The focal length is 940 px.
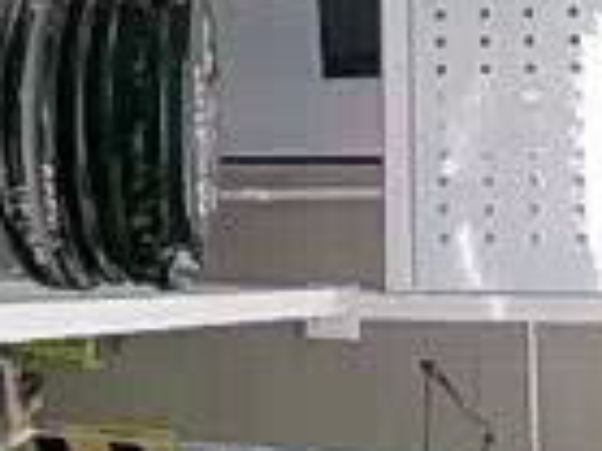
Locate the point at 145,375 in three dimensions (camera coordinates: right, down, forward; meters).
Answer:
(-0.361, 0.338, 2.167)

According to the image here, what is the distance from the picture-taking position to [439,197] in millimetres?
517

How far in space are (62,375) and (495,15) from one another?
183.7 cm

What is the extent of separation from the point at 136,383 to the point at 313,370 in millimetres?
406

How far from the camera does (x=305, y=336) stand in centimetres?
214.0

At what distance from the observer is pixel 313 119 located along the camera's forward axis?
222.5 cm

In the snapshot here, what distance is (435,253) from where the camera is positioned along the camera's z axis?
0.51m

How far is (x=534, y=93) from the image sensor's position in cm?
52.4

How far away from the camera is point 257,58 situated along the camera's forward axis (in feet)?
7.31

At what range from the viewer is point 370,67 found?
157.6 cm

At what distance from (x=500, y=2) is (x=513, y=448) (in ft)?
5.56

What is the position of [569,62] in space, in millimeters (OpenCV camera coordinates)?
(146, -90, 527)

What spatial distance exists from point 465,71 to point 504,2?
4.7 cm

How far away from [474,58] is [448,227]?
0.316ft

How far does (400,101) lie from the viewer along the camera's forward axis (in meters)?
0.53

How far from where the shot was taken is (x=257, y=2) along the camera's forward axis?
87.73 inches

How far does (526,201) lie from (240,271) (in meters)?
1.67

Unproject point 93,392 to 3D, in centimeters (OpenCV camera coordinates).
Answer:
(-48.3, 38.1, 217.7)
